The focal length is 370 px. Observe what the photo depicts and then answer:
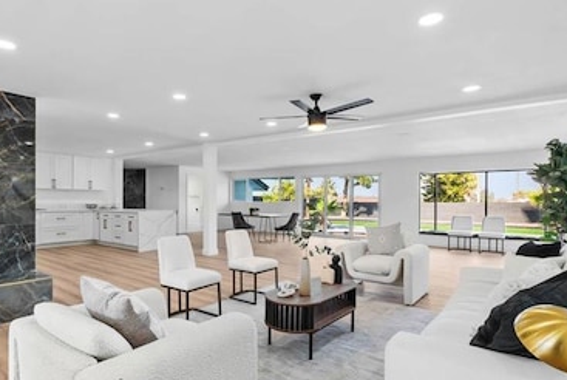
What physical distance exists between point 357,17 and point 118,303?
2127 millimetres

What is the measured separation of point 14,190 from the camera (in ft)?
12.5

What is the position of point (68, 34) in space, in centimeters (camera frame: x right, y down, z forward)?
(-150, -107, 248)

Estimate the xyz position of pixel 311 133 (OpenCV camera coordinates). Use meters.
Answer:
(0.40, -0.90, 6.14)

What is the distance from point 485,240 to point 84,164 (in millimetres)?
9676

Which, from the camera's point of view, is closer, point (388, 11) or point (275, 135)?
point (388, 11)

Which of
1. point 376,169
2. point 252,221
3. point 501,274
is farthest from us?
point 252,221

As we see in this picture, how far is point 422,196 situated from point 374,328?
6915mm

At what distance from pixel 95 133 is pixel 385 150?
19.0ft

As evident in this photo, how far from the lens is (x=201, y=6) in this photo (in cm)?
219

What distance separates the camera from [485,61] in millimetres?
3228

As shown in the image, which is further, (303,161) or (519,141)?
(303,161)

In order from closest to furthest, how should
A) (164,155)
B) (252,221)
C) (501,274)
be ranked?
(501,274)
(164,155)
(252,221)

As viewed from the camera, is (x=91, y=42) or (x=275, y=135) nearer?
(x=91, y=42)

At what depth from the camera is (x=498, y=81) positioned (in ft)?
12.3

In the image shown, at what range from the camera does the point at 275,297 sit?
9.64 ft

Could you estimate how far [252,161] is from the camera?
10464 mm

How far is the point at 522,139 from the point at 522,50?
470cm

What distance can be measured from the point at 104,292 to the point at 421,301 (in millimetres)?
3818

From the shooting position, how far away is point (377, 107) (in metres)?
4.63

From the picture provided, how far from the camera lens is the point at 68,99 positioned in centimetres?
410

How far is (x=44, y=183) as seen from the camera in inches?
313

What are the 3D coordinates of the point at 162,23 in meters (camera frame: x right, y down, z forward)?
(-0.79, -1.07, 2.38)
